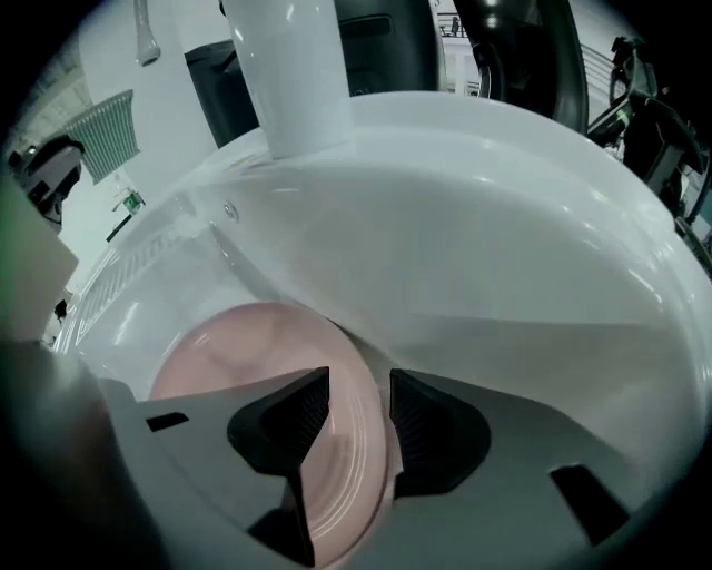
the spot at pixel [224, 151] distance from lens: 0.165 m.
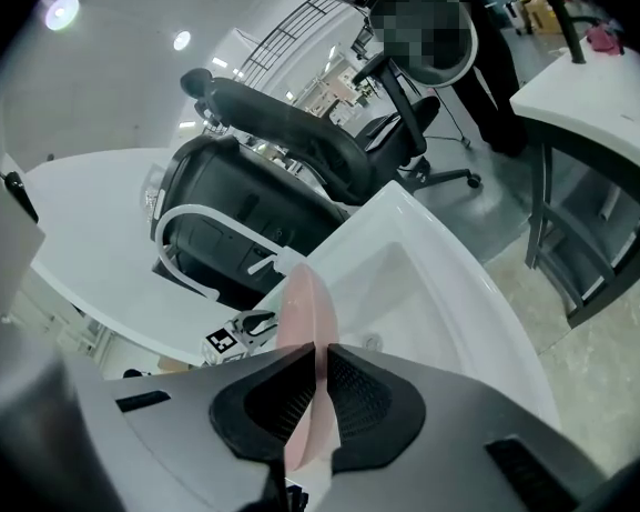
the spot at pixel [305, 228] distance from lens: 0.682 m.
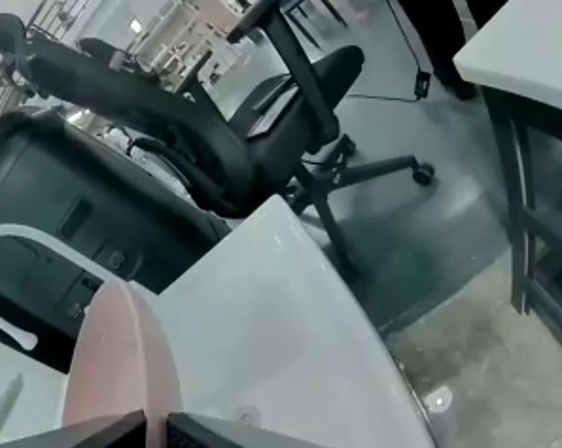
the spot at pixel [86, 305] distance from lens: 0.663 m.
